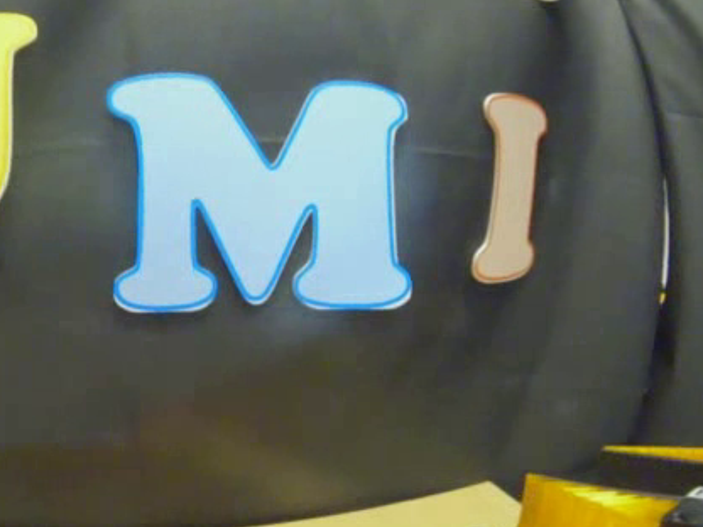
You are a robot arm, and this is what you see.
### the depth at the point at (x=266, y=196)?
71.0 cm.

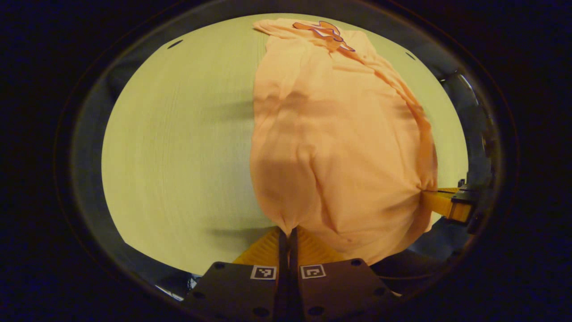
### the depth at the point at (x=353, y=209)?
13.9 cm.

